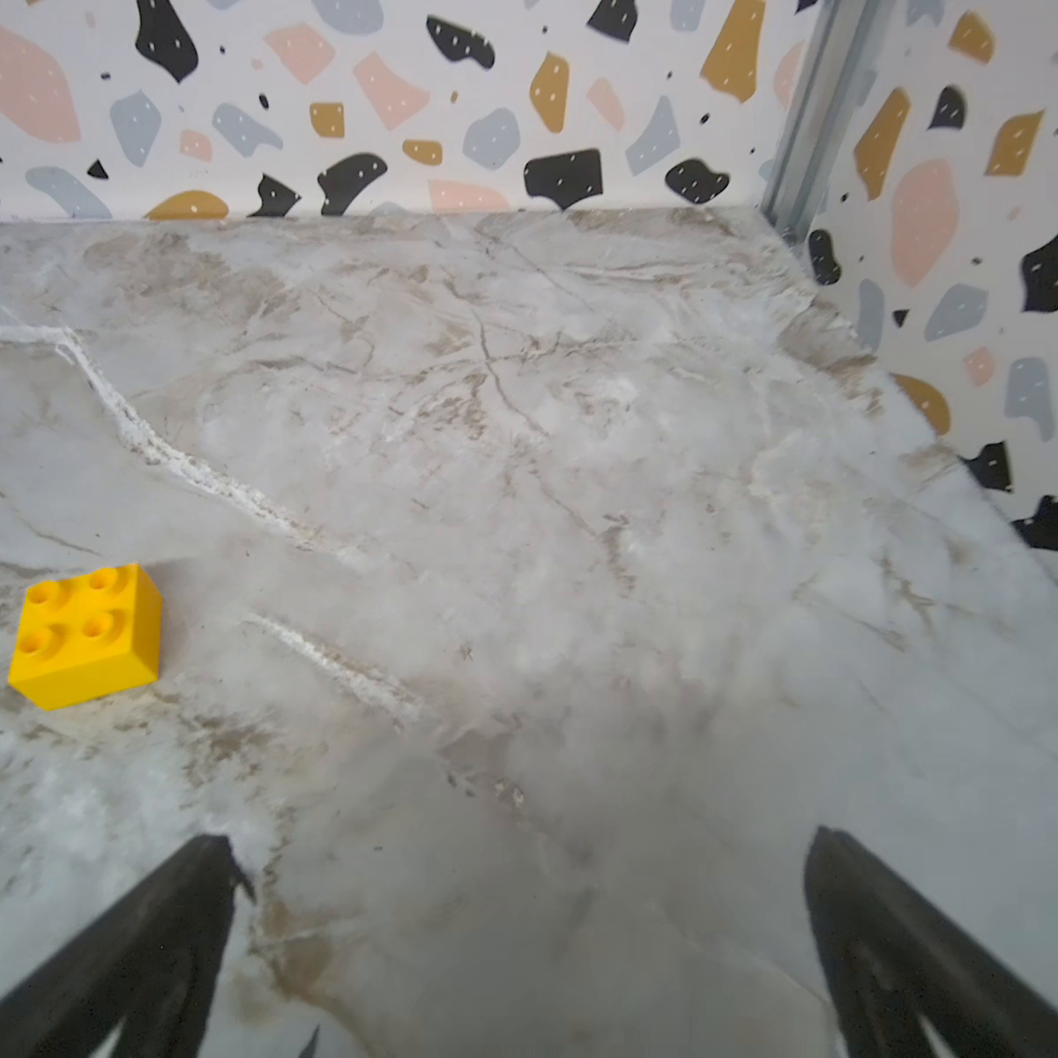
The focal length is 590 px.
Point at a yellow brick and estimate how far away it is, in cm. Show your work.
Position in the image: (87, 644)
Opposite edges: (71, 578), (98, 697)
Apparent span = sqrt((98 - 71)^2 + (697 - 578)^2) = 122 px
Actual span ≈ 3.5 cm
Distance from the camera = focal length * actual span / apparent span = 590 * 3.5 / 122 = 16.9 cm
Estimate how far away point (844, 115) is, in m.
0.397
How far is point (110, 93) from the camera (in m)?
0.360
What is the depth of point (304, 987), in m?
0.142
